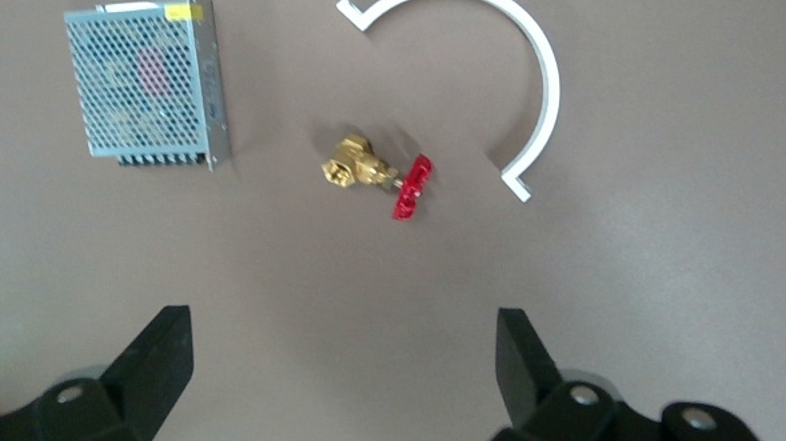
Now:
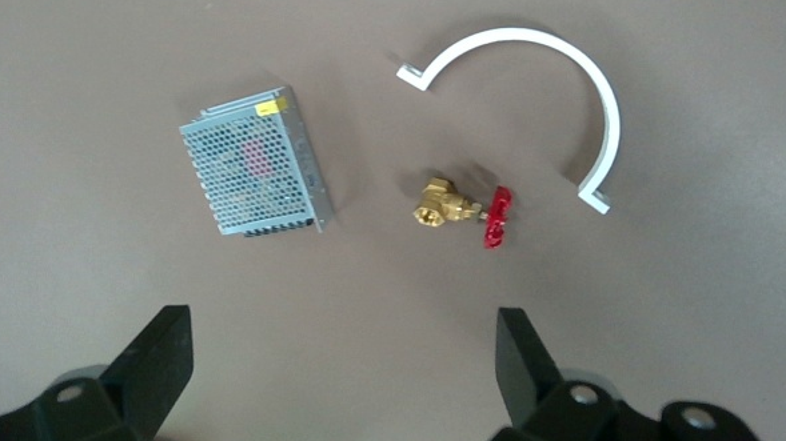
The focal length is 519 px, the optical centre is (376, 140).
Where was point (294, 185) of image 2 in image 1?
[191, 110]
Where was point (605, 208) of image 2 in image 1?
[525, 196]
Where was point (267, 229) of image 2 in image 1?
[147, 160]
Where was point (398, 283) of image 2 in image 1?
[287, 247]
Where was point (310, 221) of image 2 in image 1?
[201, 157]
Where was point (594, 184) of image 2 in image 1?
[518, 169]
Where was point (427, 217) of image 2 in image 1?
[336, 175]
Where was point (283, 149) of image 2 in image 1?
[187, 65]
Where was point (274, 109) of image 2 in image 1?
[186, 15]
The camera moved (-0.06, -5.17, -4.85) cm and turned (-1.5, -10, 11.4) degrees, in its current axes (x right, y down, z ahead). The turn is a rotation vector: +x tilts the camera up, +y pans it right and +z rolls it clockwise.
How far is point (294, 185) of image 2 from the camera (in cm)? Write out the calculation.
Match in image 1: (191, 110)
Lens distortion: small
With the camera's turn undone = (191, 110) rotated by (1.5, 10, -11.4) degrees = (284, 125)
Disparity in y = 125 - 185 = -60 px
Pixels from centre = 125 - 140 = -15 px
Depth = (focal length * move down - pixels from centre * move ahead) / disparity = (519 * (-5.17) - (-15) * (-4.85)) / (-60) = (-2683.23 - 72.75) / (-60) = -2755.98 / (-60) = 45.9 cm
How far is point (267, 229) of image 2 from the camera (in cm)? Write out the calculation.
Match in image 1: (147, 160)
Lens distortion: small
With the camera's turn undone = (147, 160) rotated by (1.5, 10, -11.4) degrees = (255, 179)
Disparity in y = 179 - 229 = -50 px
Pixels from centre = 179 - 140 = 39 px
Depth = (focal length * move down - pixels from centre * move ahead) / disparity = (519 * (-5.17) - 39 * (-4.85)) / (-50) = (-2683.23 - (-189.15)) / (-50) = -2494.08 / (-50) = 49.9 cm
